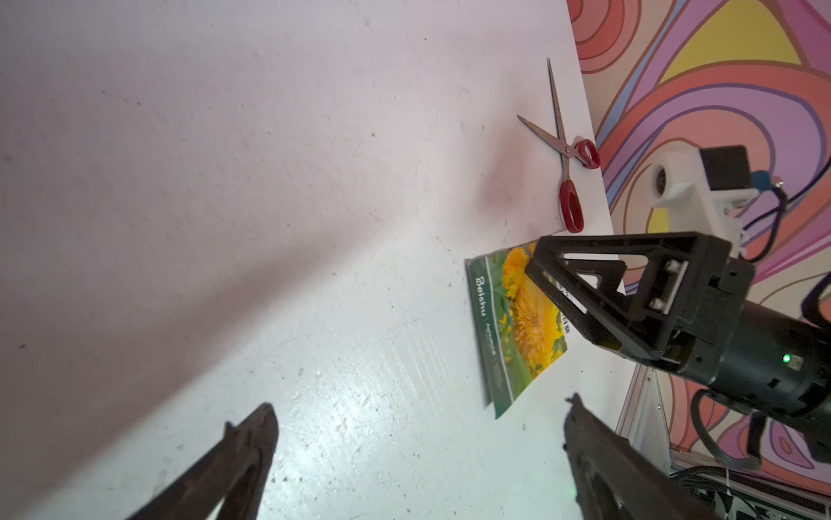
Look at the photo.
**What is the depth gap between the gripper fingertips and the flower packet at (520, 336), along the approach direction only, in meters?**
Roughly 0.133m.

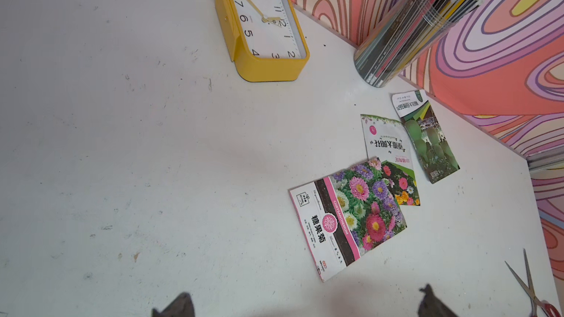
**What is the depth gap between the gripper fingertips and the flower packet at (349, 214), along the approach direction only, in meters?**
Roughly 0.224m.

